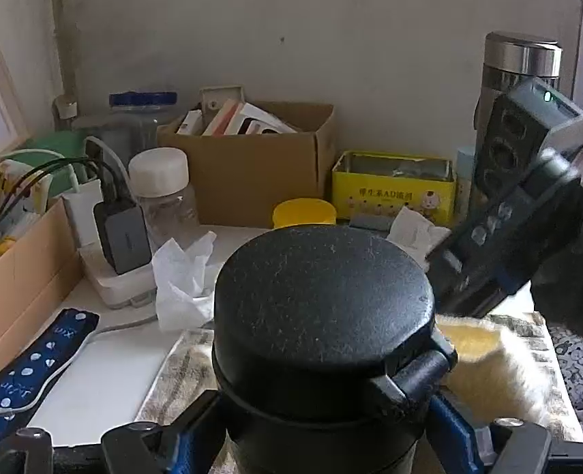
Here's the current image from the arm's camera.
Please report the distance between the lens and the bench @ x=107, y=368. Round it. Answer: 40 cm
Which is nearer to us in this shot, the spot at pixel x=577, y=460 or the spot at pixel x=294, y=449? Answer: The spot at pixel x=577, y=460
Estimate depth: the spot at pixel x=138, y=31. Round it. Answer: 64 cm
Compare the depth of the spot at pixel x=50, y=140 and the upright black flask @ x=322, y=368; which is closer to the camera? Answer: The upright black flask @ x=322, y=368
